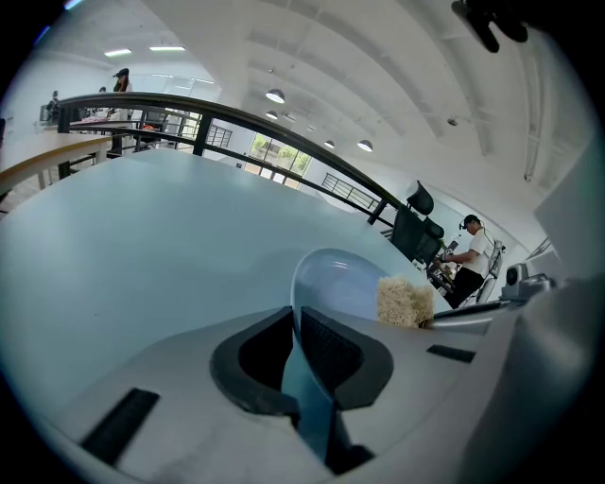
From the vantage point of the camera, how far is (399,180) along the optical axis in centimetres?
415.5

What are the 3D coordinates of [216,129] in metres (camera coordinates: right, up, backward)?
(-3.089, 3.904, -4.035)

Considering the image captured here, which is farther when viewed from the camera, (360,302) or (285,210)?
(285,210)

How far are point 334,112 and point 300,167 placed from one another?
2.991m

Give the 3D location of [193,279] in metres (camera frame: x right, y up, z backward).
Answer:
(-0.105, -0.042, -0.116)

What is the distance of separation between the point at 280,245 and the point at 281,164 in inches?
282.11

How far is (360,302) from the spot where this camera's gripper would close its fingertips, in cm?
11.1

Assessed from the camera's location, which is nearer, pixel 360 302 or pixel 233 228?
pixel 360 302

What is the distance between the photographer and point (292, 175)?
85.9 cm

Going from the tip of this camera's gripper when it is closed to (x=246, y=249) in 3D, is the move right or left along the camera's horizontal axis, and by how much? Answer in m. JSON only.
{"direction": "left", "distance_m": 0.084}

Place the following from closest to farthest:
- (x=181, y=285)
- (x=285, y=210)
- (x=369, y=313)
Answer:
1. (x=181, y=285)
2. (x=369, y=313)
3. (x=285, y=210)

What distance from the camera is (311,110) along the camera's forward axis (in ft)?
15.341

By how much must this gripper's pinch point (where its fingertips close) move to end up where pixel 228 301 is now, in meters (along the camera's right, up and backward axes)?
(-0.076, -0.007, -0.008)

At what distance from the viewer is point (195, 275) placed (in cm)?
12.0

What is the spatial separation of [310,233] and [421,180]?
200.92 inches

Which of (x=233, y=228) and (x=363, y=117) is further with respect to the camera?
(x=363, y=117)

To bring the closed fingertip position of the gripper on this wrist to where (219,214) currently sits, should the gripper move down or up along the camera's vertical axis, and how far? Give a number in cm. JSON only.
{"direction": "up", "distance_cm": 9.2}

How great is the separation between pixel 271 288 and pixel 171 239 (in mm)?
135

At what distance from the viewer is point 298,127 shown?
557.2 cm

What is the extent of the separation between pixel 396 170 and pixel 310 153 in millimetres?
5010

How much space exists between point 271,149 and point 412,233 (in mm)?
6859

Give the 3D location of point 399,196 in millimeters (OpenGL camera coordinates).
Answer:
(3405, 1399, -4283)

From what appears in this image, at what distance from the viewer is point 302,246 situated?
266 millimetres

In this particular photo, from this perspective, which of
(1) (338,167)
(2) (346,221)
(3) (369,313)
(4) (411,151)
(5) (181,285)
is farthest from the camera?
(4) (411,151)

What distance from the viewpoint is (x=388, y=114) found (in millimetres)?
3138

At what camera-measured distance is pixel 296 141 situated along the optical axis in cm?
71.7

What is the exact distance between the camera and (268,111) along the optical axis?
4862 millimetres
